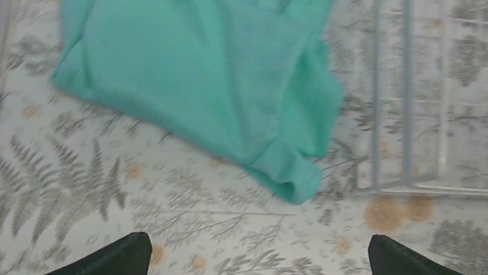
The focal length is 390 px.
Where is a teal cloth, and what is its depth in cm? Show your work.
Pixel: (203, 47)
Opposite edges: (59, 62), (339, 86)
Apparent size = sqrt((339 - 59)**2 + (86 - 62)**2) = 281 px
True size ~ 24.7 cm
Distance = focal length * true size / apparent size = 390 * 24.7 / 281 = 34.3 cm
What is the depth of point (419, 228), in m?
0.400
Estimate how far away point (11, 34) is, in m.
0.354
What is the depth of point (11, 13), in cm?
36.1
